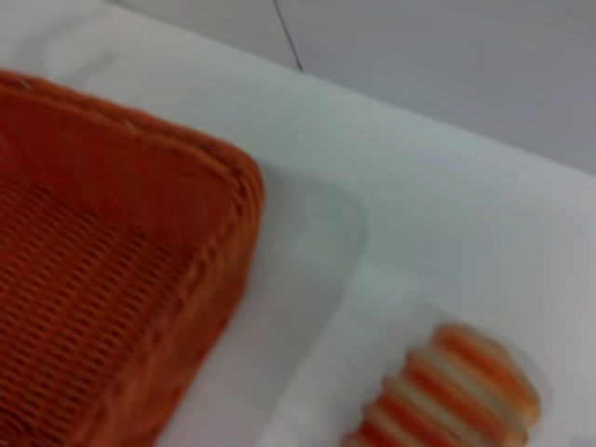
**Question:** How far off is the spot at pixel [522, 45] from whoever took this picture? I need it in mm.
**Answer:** 262 mm

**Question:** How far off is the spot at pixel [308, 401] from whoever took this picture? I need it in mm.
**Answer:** 283 mm

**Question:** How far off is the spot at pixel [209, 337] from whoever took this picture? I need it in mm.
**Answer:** 292 mm

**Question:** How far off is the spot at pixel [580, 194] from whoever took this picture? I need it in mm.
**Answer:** 301 mm

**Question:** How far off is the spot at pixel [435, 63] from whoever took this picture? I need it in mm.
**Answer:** 307 mm

